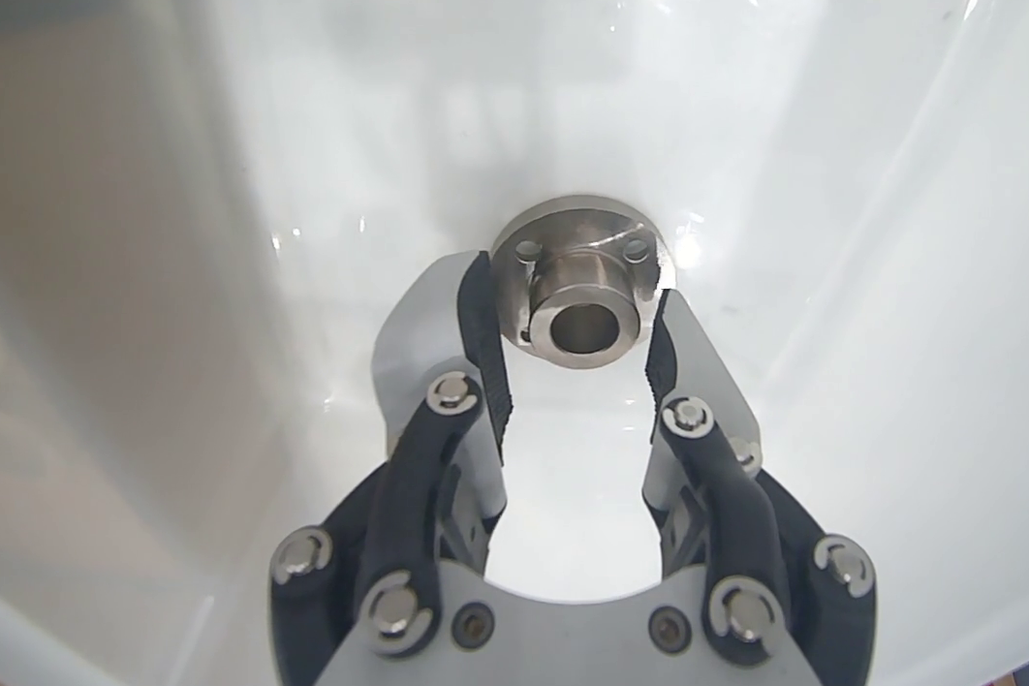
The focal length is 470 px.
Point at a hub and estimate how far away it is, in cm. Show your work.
Pixel: (577, 291)
Endpoints: (542, 358), (604, 198)
Span in pixels = sqrt((604 - 542)^2 + (358 - 198)^2) = 172 px
True span: about 4.9 cm
Distance from the camera = focal length * true span / span in pixels = 470 * 4.9 / 172 = 13.4 cm
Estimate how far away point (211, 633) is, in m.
0.11
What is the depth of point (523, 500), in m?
0.21
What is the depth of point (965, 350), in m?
0.18
